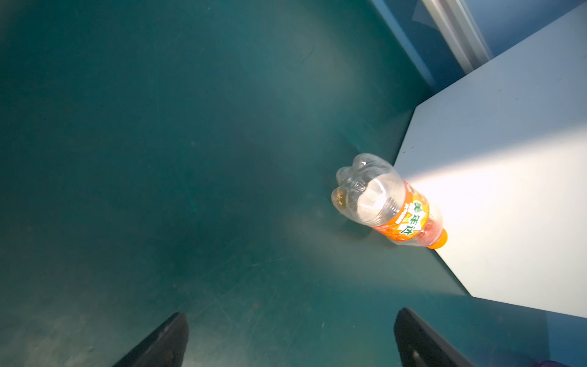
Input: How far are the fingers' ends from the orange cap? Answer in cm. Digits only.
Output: 22.0
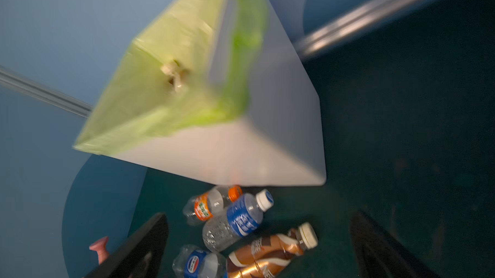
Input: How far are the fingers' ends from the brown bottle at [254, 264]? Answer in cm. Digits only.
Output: 27.6
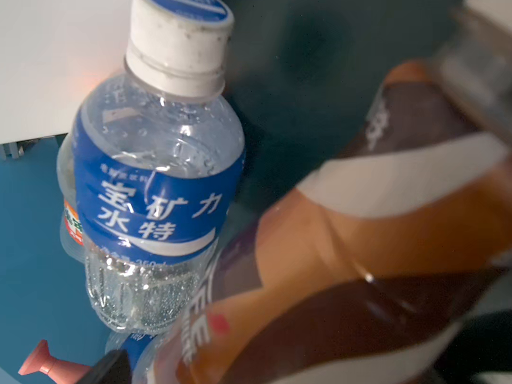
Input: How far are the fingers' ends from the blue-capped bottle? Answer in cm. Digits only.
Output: 6.9
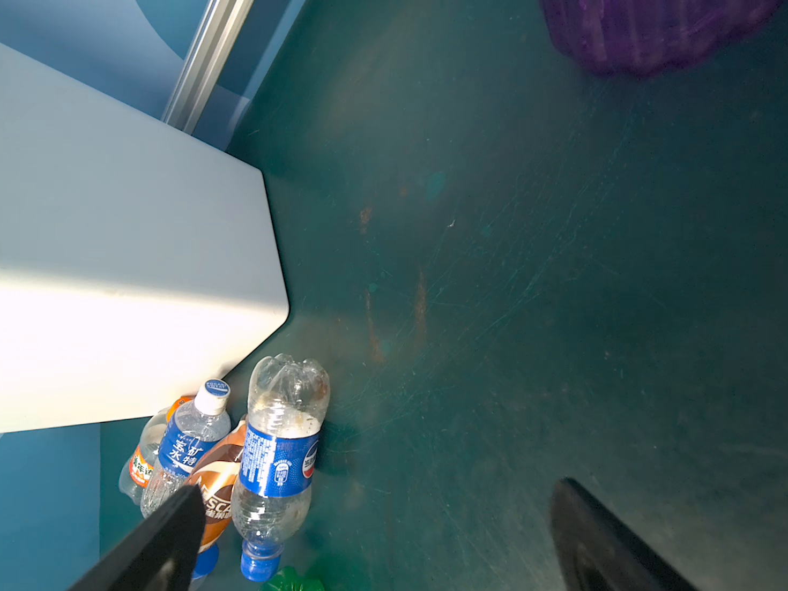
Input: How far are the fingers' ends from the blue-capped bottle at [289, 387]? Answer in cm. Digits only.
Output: 18.2
